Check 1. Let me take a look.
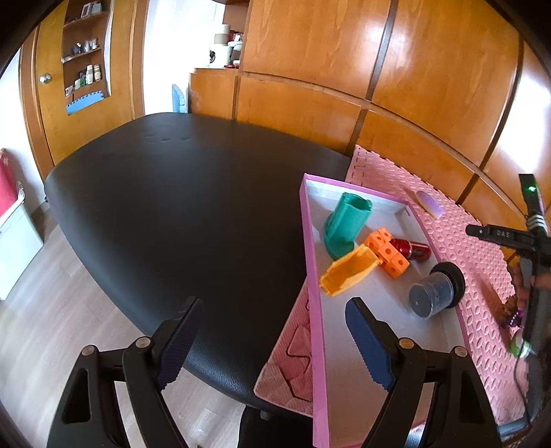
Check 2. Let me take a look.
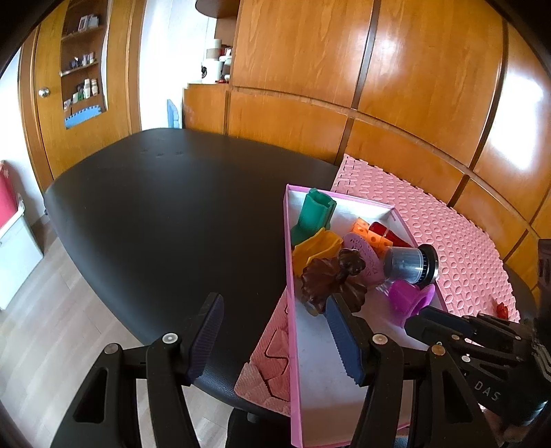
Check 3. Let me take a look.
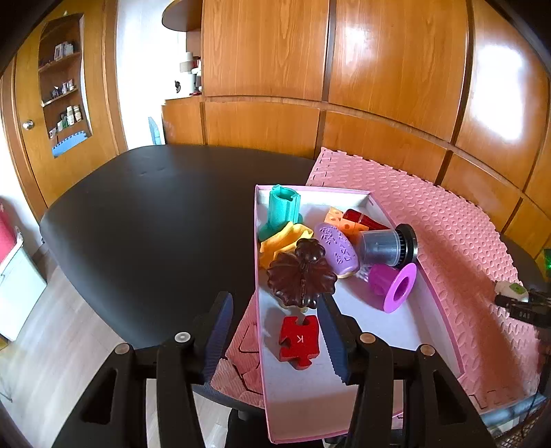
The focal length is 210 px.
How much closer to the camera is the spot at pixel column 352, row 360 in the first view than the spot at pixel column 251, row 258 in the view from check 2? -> 11.1 cm
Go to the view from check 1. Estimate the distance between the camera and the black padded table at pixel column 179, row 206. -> 28.9 cm
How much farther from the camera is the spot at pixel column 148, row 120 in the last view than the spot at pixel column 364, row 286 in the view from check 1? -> 74.4 cm
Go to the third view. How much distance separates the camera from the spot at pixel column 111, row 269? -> 25.3 cm
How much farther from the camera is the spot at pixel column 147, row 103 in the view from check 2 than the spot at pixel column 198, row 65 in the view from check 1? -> 62.6 cm
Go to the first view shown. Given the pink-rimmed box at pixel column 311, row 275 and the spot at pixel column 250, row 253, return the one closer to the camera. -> The pink-rimmed box at pixel column 311, row 275
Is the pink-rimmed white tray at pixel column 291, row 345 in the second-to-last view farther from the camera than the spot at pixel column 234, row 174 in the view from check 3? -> No
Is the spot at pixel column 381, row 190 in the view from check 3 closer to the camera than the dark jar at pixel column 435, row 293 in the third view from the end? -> No
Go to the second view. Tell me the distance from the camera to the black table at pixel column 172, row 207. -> 32.3 cm
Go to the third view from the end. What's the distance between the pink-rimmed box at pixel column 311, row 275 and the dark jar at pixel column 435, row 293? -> 13.2 cm
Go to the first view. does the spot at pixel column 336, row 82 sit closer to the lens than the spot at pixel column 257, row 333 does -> No
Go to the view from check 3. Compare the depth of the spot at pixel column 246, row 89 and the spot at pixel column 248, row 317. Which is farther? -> The spot at pixel column 246, row 89
